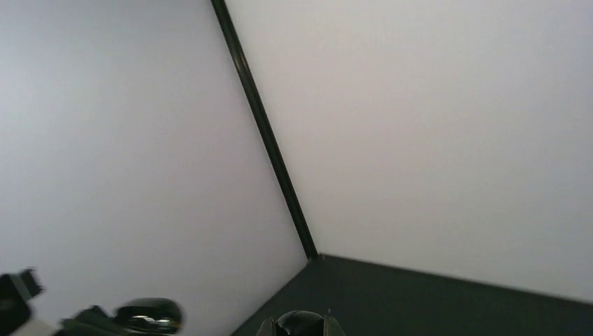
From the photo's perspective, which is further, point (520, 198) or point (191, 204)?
point (191, 204)

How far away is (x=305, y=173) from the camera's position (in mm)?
920

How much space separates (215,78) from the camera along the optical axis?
862 mm

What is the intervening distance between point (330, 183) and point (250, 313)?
44.6 centimetres

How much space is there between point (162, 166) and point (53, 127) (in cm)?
23.0

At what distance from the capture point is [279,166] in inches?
38.02

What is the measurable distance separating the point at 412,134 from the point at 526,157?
7.79 inches

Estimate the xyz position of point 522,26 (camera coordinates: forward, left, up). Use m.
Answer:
(0.447, -0.342, 0.213)

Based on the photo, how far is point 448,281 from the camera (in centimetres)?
68.3

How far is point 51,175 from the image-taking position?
0.60 meters

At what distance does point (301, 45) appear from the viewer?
0.73m

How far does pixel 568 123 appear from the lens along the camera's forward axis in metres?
0.46

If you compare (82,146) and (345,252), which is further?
(345,252)

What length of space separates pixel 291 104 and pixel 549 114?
55.3 cm

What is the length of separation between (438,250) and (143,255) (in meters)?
0.69

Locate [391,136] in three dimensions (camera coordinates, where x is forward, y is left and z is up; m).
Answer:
(0.671, -0.218, 0.073)

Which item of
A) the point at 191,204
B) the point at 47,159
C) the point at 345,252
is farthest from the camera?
the point at 345,252

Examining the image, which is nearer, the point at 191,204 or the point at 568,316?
the point at 568,316

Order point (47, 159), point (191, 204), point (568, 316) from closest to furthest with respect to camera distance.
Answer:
point (568, 316), point (47, 159), point (191, 204)

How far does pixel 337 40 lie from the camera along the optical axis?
0.66 meters

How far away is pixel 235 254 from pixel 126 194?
334mm

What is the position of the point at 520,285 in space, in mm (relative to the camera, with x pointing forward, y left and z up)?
(607, -462, -237)

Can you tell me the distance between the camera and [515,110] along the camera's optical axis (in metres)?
0.50
